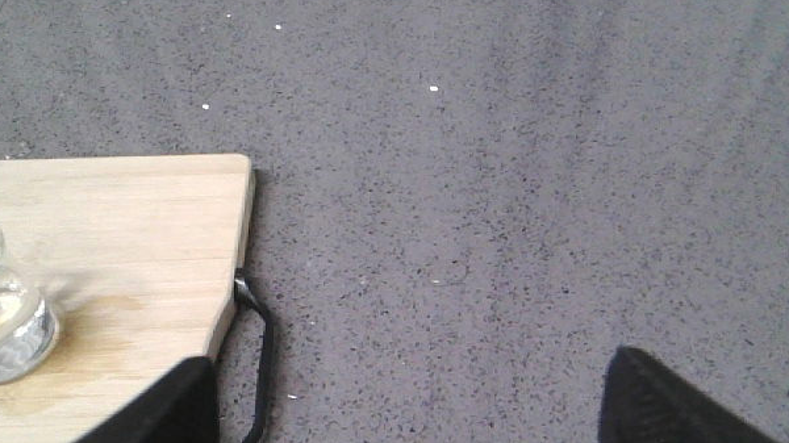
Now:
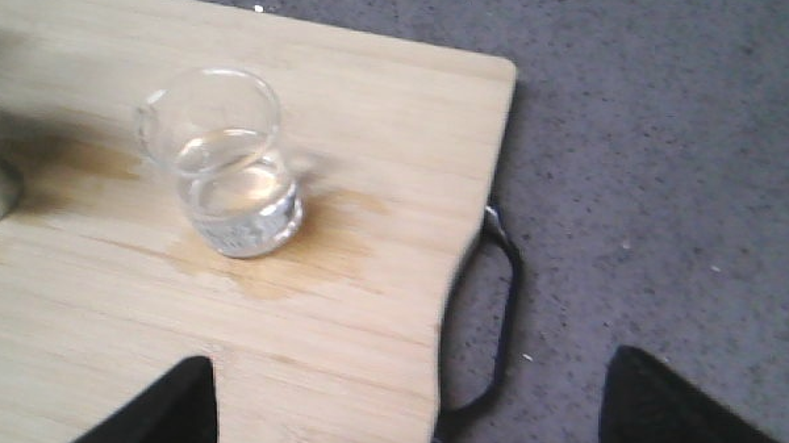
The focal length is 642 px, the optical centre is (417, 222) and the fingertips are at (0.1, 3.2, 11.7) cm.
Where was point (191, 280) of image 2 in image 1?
out of view
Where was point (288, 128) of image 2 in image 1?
[39, 255]
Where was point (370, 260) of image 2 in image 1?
[129, 352]
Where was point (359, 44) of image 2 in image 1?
[103, 168]
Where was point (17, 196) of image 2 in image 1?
out of view
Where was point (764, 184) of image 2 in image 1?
[464, 207]
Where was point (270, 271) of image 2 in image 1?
[32, 387]
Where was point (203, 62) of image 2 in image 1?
out of view
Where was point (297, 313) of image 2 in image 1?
[62, 417]
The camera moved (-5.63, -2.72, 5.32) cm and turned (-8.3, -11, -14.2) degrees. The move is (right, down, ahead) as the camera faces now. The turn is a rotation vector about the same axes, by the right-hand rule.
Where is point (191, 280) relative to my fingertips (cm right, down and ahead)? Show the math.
In image 1: out of view, so can't triangulate
Estimated depth ≈ 25.3 cm
Right of the camera = (x − centre x) × depth ÷ focal length = (191 − 417) × 25.3 ÷ 642 = -8.9 cm
Down from the camera = (y − centre y) × depth ÷ focal length = (280 − 222) × 25.3 ÷ 642 = 2.3 cm
From the fingertips = (right, down, depth) − fingertips = (-8.9, 2.3, 25.3) − (0.1, 3.2, 11.7) = (-9.0, -0.9, 13.6) cm
Would closing now pinch that exact spot? no
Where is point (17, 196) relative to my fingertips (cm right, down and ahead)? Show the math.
In image 1: out of view, so can't triangulate
Estimated depth ≈ 27.5 cm
Right of the camera ≈ -16.9 cm
Down from the camera ≈ -1.1 cm
From the fingertips = (right, down, depth) − fingertips = (-16.9, -1.1, 27.5) − (0.1, 3.2, 11.7) = (-17.0, -4.3, 15.8) cm
Would closing now pinch that exact spot? no
